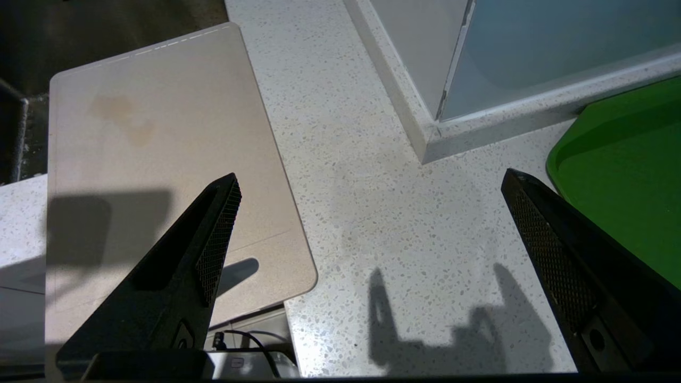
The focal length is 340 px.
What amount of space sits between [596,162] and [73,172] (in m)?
0.56

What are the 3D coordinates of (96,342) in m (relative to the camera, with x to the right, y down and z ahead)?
(-0.043, 0.027, 0.060)

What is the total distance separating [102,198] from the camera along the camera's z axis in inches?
14.40

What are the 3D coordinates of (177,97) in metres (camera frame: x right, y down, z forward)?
(-0.200, -0.117, 0.421)

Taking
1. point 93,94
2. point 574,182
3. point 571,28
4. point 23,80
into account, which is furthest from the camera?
point 23,80

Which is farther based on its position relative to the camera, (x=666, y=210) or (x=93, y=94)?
(x=93, y=94)

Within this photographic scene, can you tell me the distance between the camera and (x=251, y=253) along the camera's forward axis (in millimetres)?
328

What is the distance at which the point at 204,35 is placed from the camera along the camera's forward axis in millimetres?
465

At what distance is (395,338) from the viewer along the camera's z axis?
289mm

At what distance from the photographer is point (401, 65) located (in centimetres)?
36.6

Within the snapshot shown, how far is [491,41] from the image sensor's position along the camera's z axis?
25.8 cm

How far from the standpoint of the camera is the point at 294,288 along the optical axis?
311 mm

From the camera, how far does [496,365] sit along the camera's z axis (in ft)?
0.90

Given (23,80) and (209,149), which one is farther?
(23,80)

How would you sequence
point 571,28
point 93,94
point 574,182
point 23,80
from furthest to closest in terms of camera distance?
point 23,80 → point 93,94 → point 574,182 → point 571,28

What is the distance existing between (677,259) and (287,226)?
13.92 inches

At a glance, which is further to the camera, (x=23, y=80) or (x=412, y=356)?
(x=23, y=80)

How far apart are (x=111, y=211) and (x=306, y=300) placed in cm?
22.8

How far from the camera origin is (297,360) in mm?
288

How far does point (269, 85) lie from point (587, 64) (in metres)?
0.34

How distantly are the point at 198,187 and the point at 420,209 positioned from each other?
0.23m

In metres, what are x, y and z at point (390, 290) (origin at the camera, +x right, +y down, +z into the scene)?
(0.045, 0.087, 0.306)

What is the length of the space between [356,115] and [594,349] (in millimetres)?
344
